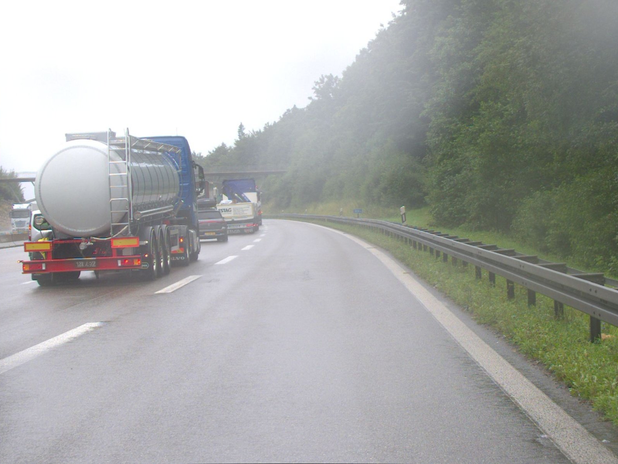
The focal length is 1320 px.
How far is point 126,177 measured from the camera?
2686 centimetres

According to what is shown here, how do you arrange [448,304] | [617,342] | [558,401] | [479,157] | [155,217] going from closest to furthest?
[558,401] < [617,342] < [448,304] < [155,217] < [479,157]

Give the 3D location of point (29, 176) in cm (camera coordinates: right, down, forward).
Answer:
(-566, -112, 2674)

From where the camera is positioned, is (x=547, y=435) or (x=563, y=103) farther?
(x=563, y=103)

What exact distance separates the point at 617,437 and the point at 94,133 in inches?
806

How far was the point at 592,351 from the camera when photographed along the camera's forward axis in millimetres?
12557

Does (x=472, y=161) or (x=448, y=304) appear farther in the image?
(x=472, y=161)

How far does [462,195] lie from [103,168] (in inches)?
1832

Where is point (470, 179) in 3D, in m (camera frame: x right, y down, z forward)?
(7.95, -2.57, 65.17)

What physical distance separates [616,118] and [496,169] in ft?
74.4

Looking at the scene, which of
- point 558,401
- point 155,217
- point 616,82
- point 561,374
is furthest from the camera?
point 616,82

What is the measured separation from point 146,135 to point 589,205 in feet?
45.4

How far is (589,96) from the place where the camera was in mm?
37471

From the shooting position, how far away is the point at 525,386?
1102 cm

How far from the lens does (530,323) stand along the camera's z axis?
14.6m

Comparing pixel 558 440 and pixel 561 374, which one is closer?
pixel 558 440

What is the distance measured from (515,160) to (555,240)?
55.1ft

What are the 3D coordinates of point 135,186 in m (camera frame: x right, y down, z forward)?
(-3.50, -0.91, 26.73)

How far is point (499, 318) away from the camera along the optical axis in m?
15.9

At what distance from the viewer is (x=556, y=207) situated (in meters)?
47.5

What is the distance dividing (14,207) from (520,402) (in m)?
18.3

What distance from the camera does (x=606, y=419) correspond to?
30.2 ft

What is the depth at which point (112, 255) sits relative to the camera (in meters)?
29.6
